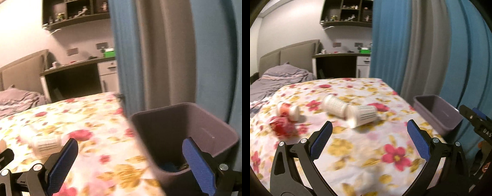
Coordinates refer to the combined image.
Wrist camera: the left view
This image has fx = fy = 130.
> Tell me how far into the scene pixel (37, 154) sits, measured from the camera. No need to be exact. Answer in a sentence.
The camera is 263 millimeters from pixel (37, 154).
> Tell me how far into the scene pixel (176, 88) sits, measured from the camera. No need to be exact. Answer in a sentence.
The camera is 445 millimeters from pixel (176, 88).
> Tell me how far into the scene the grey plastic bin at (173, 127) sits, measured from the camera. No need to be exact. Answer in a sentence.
The camera is 421 millimeters from the grey plastic bin at (173, 127).
